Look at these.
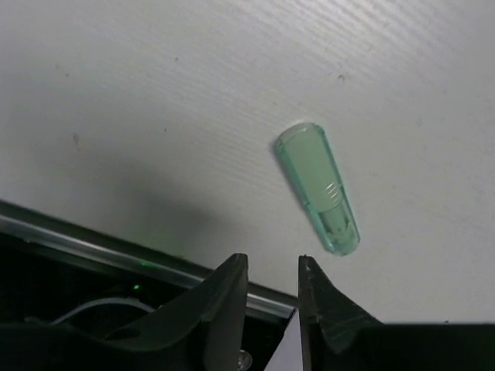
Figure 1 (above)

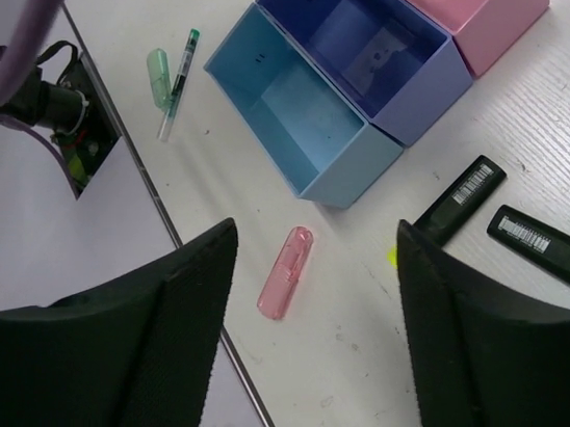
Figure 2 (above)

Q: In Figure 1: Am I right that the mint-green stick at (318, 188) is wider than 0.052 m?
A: No.
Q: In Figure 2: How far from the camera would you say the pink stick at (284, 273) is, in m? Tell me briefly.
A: I'd say 0.362 m.
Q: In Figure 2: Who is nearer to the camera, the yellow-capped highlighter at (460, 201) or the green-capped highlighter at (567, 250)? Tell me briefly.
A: The green-capped highlighter is nearer.
